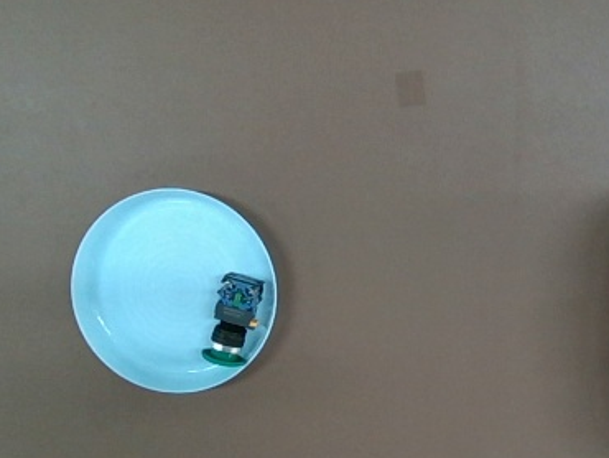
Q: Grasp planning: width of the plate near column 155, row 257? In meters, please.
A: around 0.182m
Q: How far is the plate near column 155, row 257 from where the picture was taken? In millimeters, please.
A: around 577mm
